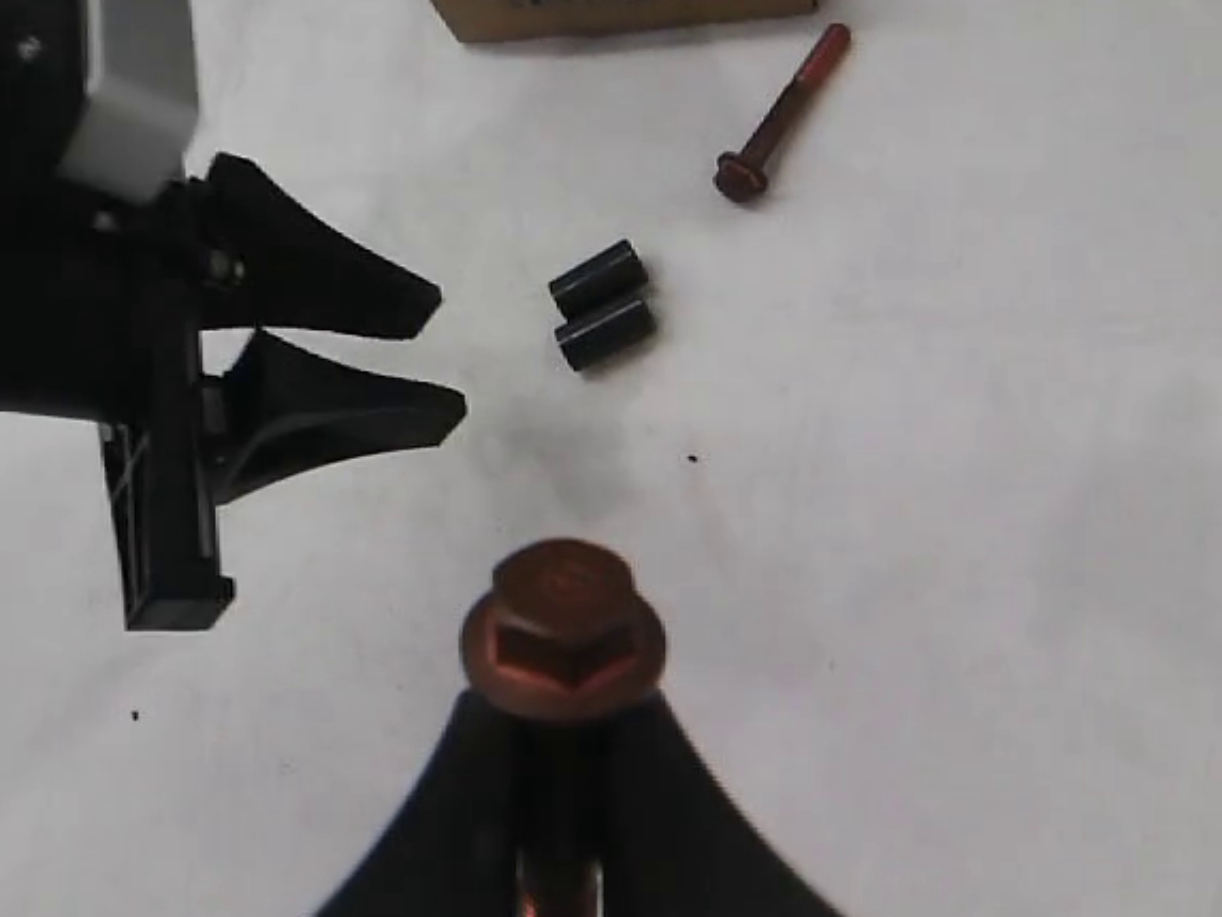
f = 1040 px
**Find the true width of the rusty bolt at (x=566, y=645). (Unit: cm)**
1.8 centimeters

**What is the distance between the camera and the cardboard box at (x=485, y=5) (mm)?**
421 millimeters

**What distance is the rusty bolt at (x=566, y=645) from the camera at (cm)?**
9.0 centimeters

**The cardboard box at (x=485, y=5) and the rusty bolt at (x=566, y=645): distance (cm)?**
38.4 centimeters

